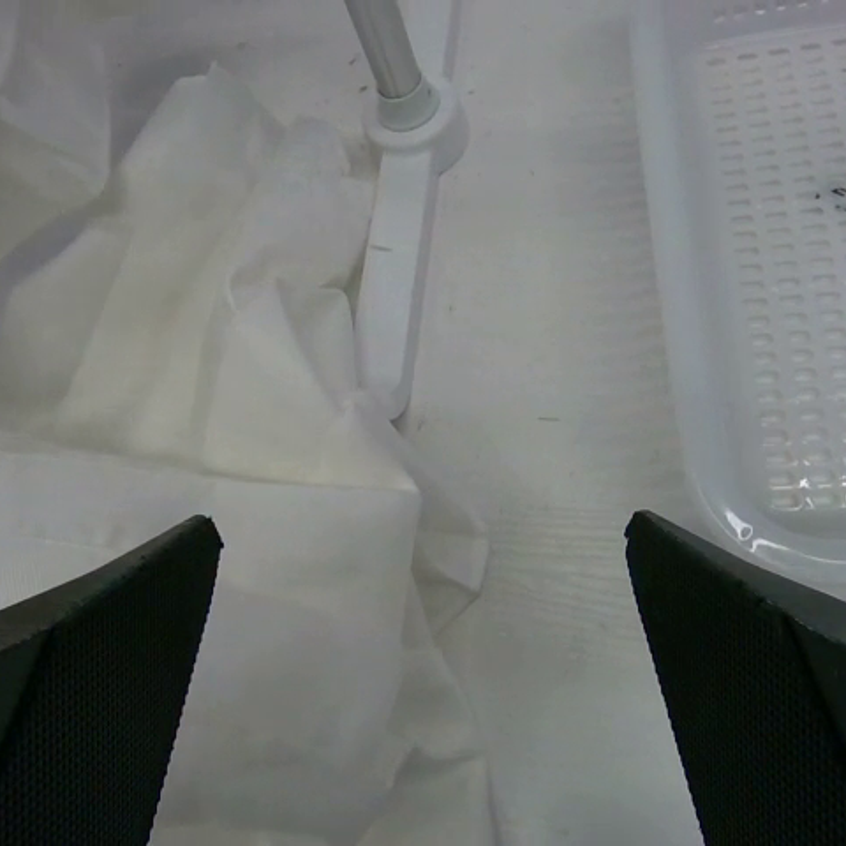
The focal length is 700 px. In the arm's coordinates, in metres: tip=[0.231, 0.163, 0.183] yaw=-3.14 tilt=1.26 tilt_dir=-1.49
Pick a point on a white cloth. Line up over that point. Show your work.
White cloth: at (177, 348)
Going straight down, the gripper lands at: (519, 614)
Offset right in the picture ≈ -0.171 m
Offset up in the picture ≈ 0.138 m
Picture right, in the arm's axes = (cos(yaw), sin(yaw)) = (cos(-3.14), sin(-3.14)) = (-1.000, -0.002)
Picture up, in the arm's axes = (-sin(yaw), cos(yaw)) = (0.002, -1.000)
Move = offset right * picture right + offset up * picture up = -0.171 * (-1.000, -0.002) + 0.138 * (0.002, -1.000) = (0.171, -0.138) m
Target = tip + move = (0.231, 0.163) + (0.171, -0.138) = (0.402, 0.025) m
Distance to move = sqrt(0.171^2 + (-0.138)^2) = 0.220 m
Lined up already (within 0.02 m)? 0.220 >= 0.02, so no
